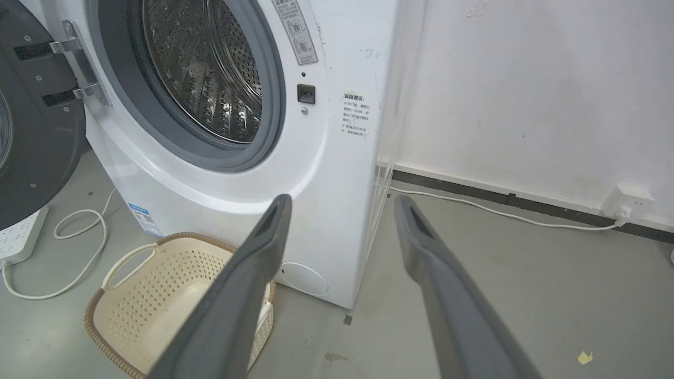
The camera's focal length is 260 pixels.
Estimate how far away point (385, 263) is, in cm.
69.2
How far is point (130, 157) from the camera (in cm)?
51.1
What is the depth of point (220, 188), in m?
0.496
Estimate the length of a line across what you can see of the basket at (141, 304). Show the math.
Physical size ~ 24.9 cm
Edges: (106, 354), (192, 233)
Size in pixels = sqrt((192 - 106)**2 + (354 - 233)**2) = 148 px
